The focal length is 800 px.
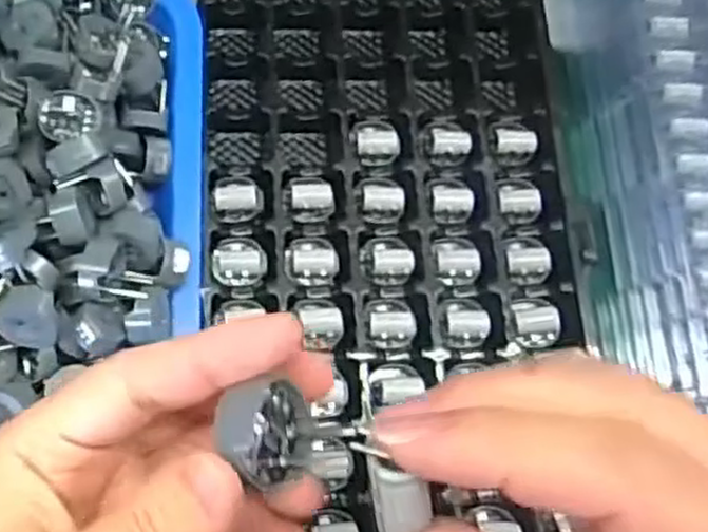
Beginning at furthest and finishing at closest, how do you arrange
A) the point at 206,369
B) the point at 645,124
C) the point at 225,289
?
the point at 645,124 > the point at 225,289 > the point at 206,369

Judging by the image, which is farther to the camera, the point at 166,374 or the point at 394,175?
the point at 394,175

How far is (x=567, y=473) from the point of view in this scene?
0.583 ft

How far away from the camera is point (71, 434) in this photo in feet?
0.69

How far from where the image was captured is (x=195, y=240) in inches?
15.36

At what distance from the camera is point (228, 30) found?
1.479 ft

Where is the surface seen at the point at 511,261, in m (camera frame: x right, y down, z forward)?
(0.079, -0.004, 0.447)

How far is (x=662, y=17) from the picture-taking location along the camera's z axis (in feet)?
1.51

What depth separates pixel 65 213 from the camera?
344 millimetres

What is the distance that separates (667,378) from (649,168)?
103 mm

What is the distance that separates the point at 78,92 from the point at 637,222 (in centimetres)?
28.7

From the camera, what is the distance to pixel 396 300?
0.42 meters

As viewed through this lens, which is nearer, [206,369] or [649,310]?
[206,369]

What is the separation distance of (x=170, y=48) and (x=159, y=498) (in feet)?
0.94

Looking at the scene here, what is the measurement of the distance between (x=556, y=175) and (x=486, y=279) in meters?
0.07

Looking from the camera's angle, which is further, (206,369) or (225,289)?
(225,289)

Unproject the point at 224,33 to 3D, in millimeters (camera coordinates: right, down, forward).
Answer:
(-76, -136, 451)

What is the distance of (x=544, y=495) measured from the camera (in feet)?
0.58

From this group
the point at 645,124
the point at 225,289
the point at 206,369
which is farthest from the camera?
the point at 645,124

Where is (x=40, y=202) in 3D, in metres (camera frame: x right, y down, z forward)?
(-0.146, -0.029, 0.351)

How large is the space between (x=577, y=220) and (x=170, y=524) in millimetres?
309

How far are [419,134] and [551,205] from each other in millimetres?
78

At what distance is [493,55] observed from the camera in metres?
0.49
